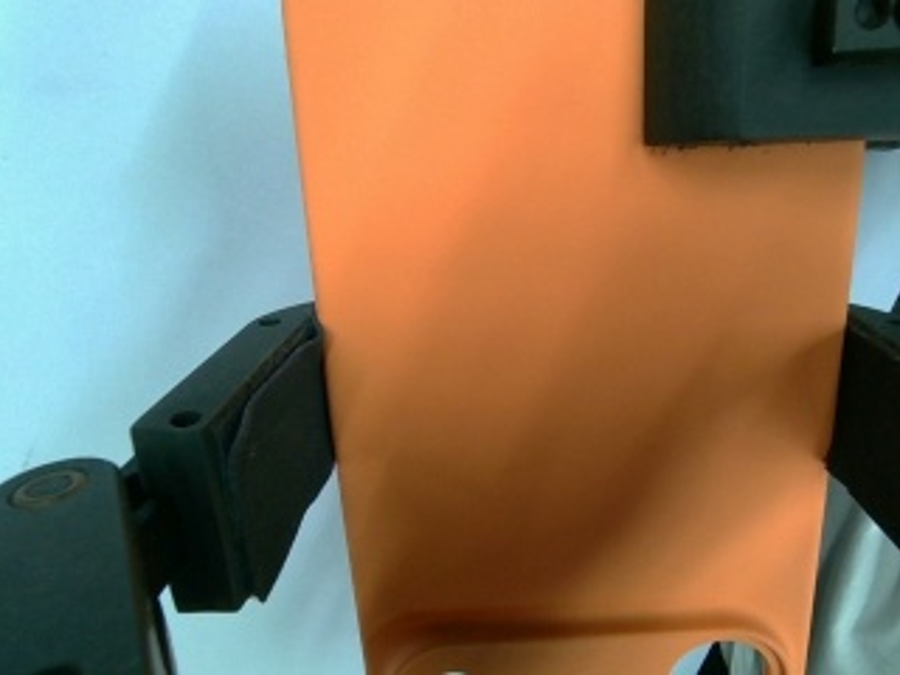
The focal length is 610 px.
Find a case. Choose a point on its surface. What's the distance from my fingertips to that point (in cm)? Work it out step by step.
Where the fingertips would meet: pixel (564, 311), depth ≈ 10.8 cm
Case: pixel (575, 310), depth ≈ 8.0 cm
Forward = object depth - fingertip depth = 8.0 - 10.8 = -2.8 cm
Right of the fingertips ≈ 0.0 cm
Down from the fingertips ≈ 0.1 cm
Straight-line distance = √(forward² + right² + down²) = √((-2.8)² + 0.0² + 0.1²) = 2.8 cm
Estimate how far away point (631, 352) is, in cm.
8.1
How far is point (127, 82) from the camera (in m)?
0.125
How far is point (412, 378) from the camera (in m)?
0.082
